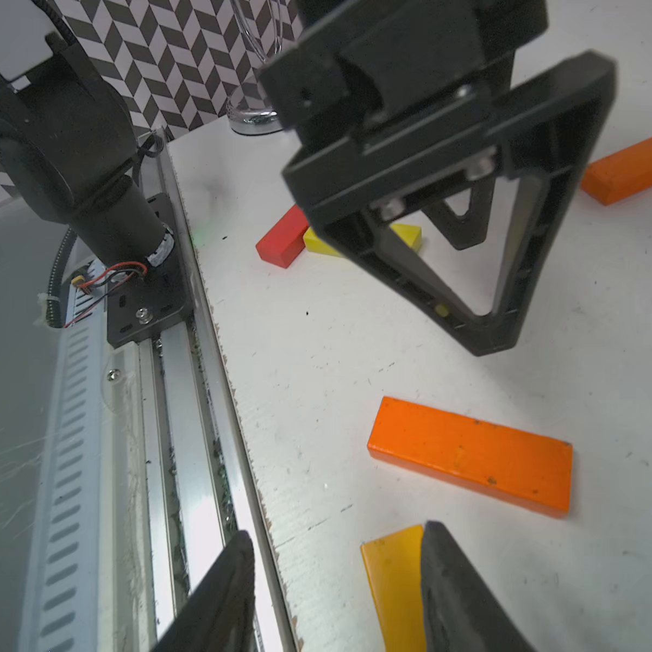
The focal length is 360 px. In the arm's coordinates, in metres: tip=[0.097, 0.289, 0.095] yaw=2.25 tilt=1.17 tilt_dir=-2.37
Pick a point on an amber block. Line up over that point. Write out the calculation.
Amber block: at (394, 587)
Where the gripper would land: (361, 595)
Gap right in the image ≈ 0.014 m
Gap up in the image ≈ 0.001 m
Image right, in the arm's axes = (cos(yaw), sin(yaw)) = (cos(2.25), sin(2.25)) = (-0.628, 0.778)
Image up, in the arm's axes = (-sin(yaw), cos(yaw)) = (-0.778, -0.628)
Move = gap right × image right + gap up × image up = 0.014 × (-0.628, 0.778) + 0.001 × (-0.778, -0.628) = (-0.010, 0.010) m
New position = tip + move = (0.097, 0.289) + (-0.010, 0.010) = (0.087, 0.299) m
Distance to move = √((-0.010)² + 0.010²) = 0.014 m
Lined up already (within 0.02 m)? 0.014 < 0.02, so yes
